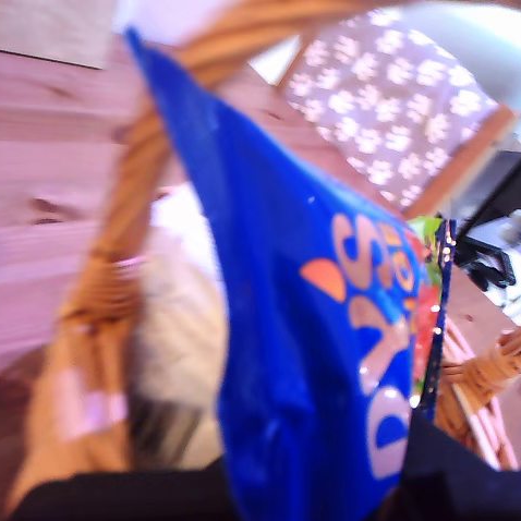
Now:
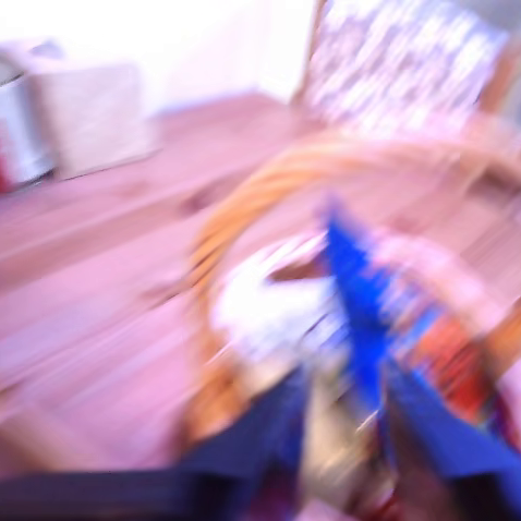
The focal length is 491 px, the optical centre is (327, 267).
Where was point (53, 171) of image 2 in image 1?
out of view
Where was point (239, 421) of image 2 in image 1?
on the gripper
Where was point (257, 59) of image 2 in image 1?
hidden
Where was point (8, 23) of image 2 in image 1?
out of view
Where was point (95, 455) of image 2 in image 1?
out of view
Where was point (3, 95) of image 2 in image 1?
out of view
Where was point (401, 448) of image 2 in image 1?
on the gripper
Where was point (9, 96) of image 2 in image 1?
out of view
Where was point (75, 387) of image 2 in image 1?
out of view
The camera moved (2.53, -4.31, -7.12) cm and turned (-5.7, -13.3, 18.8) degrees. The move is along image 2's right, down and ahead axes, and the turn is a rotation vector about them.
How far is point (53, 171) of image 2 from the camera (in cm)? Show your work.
Match in image 1: out of view, so can't triangulate
Estimated depth ≈ 55.5 cm
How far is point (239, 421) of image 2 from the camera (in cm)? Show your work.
Match in image 1: it moves with the camera, so can't triangulate
Estimated depth ≈ 9.8 cm
